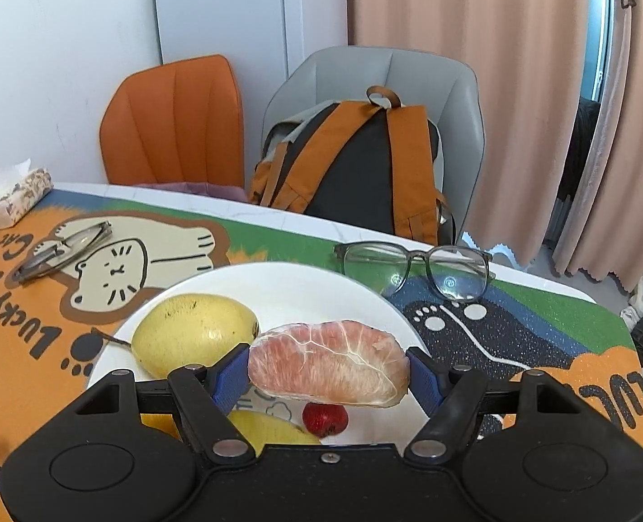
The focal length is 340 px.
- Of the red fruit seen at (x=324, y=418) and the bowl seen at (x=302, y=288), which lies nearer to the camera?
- the red fruit
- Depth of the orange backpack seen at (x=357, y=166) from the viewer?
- 0.544 m
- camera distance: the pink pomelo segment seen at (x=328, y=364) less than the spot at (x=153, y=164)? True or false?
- true
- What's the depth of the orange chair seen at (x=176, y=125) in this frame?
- 0.904 m
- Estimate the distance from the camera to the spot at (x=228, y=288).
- 0.233 m
